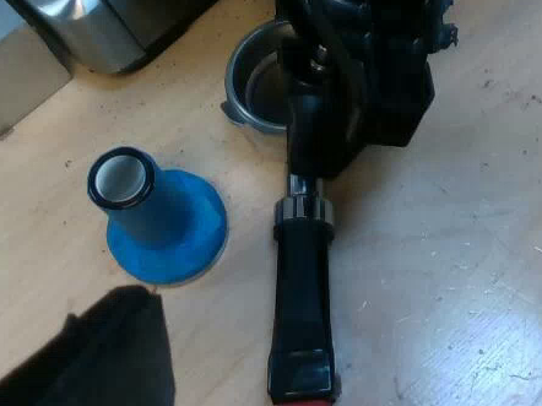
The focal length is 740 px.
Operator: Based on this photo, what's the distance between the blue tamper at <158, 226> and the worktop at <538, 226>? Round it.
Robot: Roughly 16 cm in a straight line.
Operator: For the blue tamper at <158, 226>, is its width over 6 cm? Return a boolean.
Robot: false
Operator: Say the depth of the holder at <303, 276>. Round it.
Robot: Around 29 cm.
